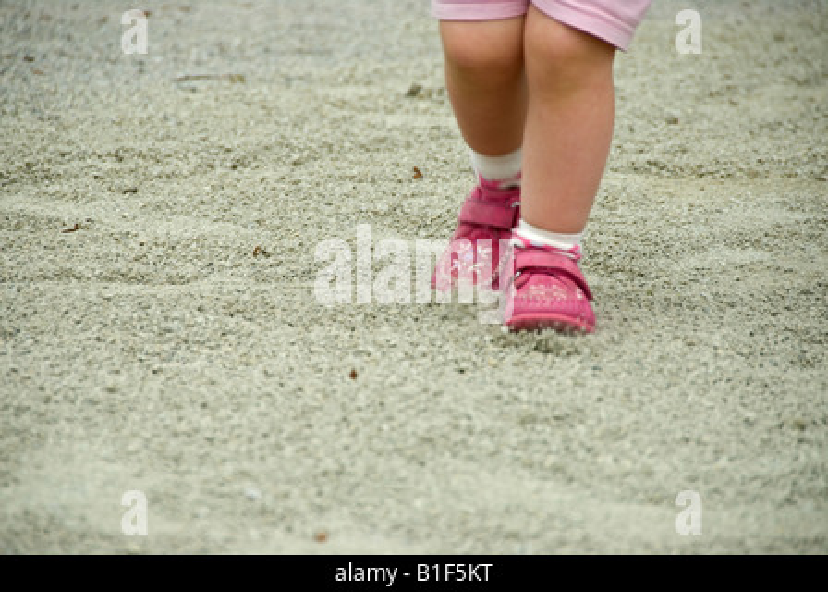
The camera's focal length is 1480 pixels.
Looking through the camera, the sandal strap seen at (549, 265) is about 121 cm away.
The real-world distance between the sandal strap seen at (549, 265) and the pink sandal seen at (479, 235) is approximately 12 cm.
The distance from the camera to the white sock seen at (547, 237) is 122 cm.
